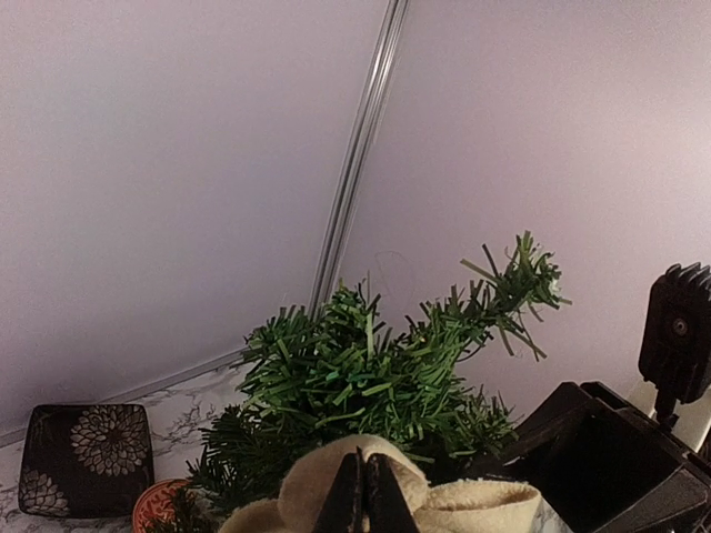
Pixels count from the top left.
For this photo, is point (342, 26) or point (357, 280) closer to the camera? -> Point (342, 26), I think.
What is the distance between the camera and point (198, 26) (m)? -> Somewhere near 0.388m.
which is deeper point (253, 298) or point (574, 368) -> It's point (253, 298).
